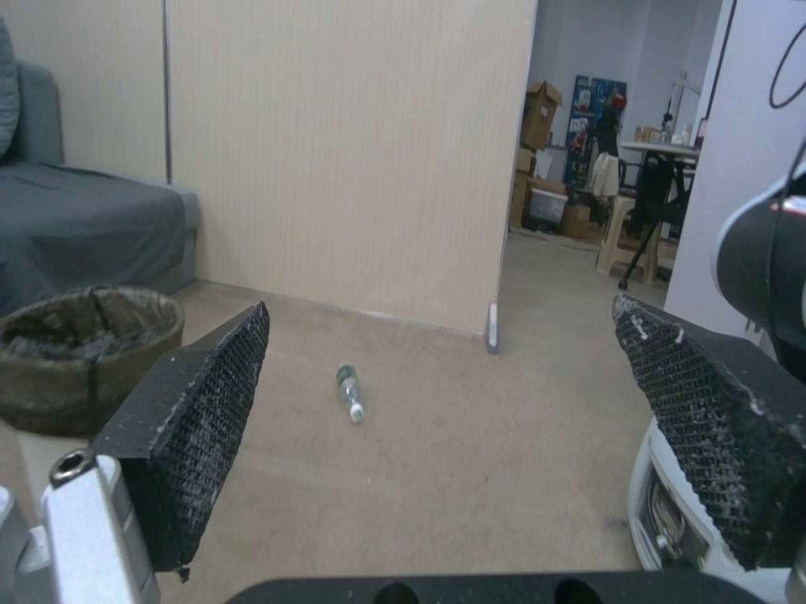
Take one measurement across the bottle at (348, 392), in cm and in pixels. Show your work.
Actual size ≈ 14.7 cm
Opposite edges: (344, 365), (353, 422)
Apparent size = √((353 − 344)² + (422 − 365)²) = 58 px
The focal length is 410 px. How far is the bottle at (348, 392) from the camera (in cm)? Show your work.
Distance from the camera = focal length × actual size ÷ apparent size = 410 × 14.7 ÷ 58 = 103.9 cm
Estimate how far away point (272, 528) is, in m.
0.681
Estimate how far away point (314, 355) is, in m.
1.237
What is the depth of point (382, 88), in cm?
139.8
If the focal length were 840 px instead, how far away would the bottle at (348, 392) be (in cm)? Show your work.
Distance from the camera = focal length × actual size ÷ apparent size = 840 × 14.7 ÷ 58 = 212.9 cm
